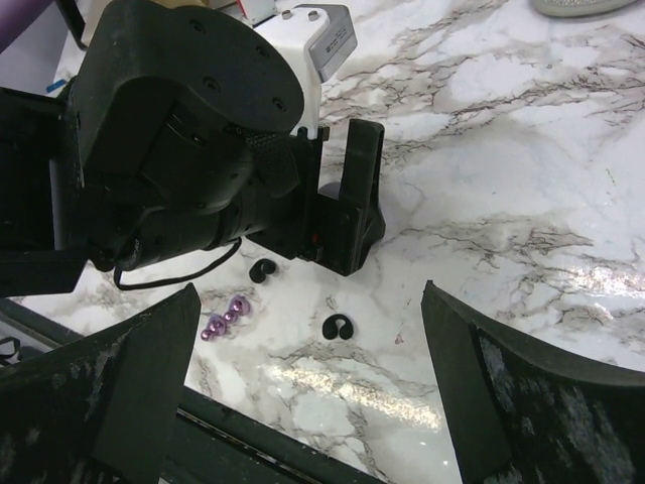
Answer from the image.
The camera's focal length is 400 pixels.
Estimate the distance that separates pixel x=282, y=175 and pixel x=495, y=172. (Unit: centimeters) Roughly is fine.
20 cm.

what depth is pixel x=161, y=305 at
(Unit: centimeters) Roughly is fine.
12 cm.

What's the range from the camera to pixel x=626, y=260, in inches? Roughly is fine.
10 in.

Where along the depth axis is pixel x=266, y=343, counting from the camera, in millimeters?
377 mm.

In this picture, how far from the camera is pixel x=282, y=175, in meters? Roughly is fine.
0.18 m.

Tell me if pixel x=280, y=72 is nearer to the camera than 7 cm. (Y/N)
N.

